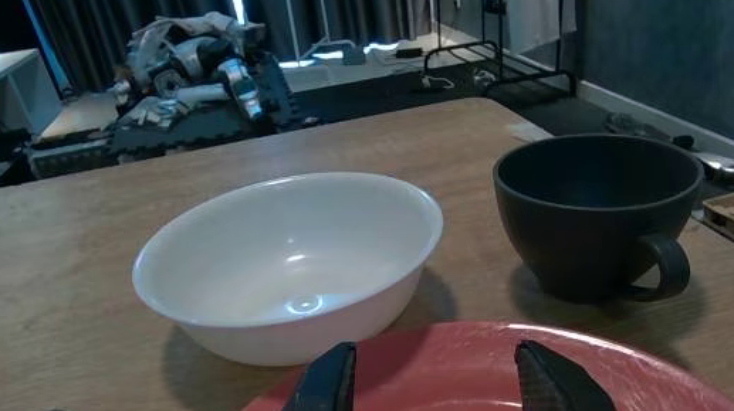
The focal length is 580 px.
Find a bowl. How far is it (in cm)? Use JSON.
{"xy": [288, 267], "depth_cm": 34.5}
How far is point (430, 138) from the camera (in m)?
0.525
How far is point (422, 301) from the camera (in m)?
0.322
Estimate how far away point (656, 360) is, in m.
0.231
